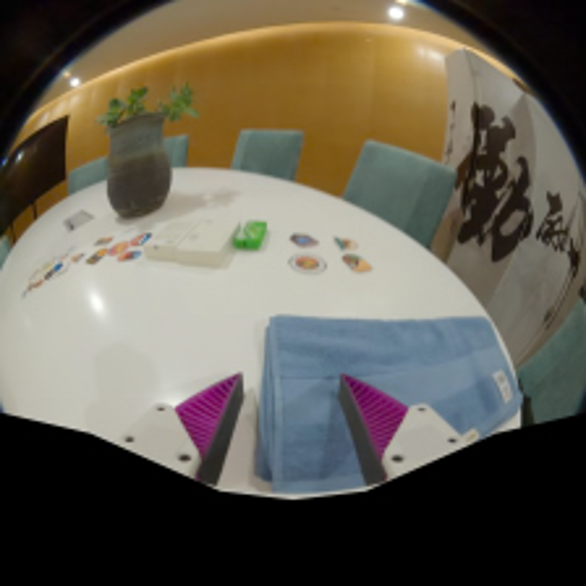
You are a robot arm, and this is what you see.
Query: How far off is the spot at pixel (x=281, y=357) from the spot at pixel (x=304, y=103) (inches)? Format: JSON
Result: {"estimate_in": 104.5}
Query: Estimate the distance from the camera to the spot at pixel (x=480, y=357). In inches, please. Format: JSON
Result: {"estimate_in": 8.5}
Query: How far back from the lens is the spot at pixel (x=281, y=357) (inches)? Format: JSON
Result: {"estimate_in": 8.0}
Query: Depth comparison between the spot at pixel (x=304, y=103) and the spot at pixel (x=150, y=283): which is farther? Format: JSON
Result: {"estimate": "spot at pixel (x=304, y=103)"}
Query: Give the depth of the spot at pixel (x=320, y=289) relative to the camera. In inches, please. Format: JSON
Result: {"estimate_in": 12.5}
Query: Work out how far the spot at pixel (x=380, y=124) is from the camera's viewpoint. In inches, please. Format: JSON
Result: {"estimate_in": 65.0}
Query: How far from the spot at pixel (x=320, y=289) is the spot at pixel (x=480, y=357) (inches)? Format: JSON
Result: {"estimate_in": 9.9}
Query: What's the length of the vector from the spot at pixel (x=150, y=283) to the spot at pixel (x=181, y=142) (inches)? Format: JSON
Result: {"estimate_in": 61.6}
